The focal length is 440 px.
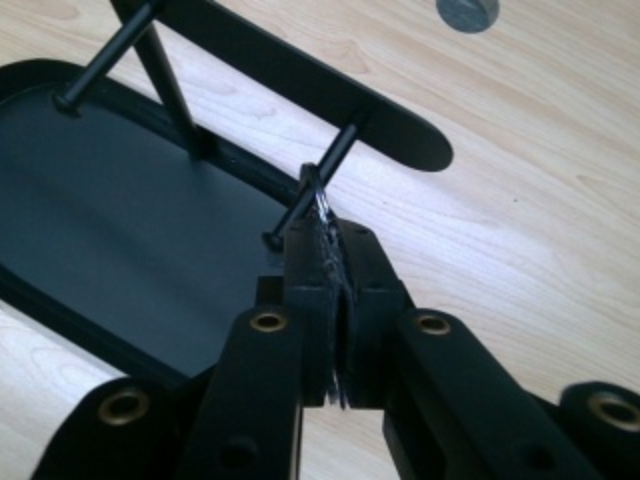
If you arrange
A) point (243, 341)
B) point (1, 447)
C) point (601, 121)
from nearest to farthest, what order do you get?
point (243, 341) → point (1, 447) → point (601, 121)

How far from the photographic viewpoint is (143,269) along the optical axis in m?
0.284

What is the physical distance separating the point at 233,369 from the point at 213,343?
231mm

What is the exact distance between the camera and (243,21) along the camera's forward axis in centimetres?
10.5

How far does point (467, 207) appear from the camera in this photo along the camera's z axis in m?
0.317

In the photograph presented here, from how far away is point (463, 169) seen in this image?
1.055ft

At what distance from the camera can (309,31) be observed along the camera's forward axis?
0.327 metres

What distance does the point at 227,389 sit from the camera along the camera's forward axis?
59 millimetres

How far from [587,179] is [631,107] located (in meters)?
0.070

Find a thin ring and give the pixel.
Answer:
[321, 207]

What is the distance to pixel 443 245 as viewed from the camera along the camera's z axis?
31.1 cm

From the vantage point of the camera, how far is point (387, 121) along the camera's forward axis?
107mm

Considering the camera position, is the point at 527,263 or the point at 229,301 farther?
the point at 527,263

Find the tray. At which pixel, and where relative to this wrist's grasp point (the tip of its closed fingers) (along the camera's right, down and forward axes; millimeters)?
[69, 191], offset (-175, -40, 176)

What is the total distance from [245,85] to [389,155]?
0.225 meters

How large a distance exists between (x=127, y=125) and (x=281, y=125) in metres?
0.109

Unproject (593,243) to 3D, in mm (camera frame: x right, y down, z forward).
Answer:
(194, 2, 323)

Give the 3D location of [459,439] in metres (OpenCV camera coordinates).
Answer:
(0.017, 0.024, 0.054)

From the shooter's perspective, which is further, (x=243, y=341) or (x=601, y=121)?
(x=601, y=121)
